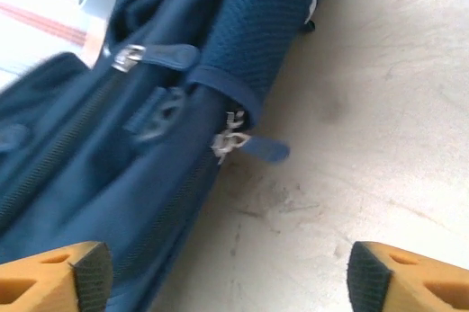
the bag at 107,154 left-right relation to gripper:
Left
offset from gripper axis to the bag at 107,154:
2.8 inches to the left, 1.0 inches down
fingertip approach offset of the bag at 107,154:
4.2 inches
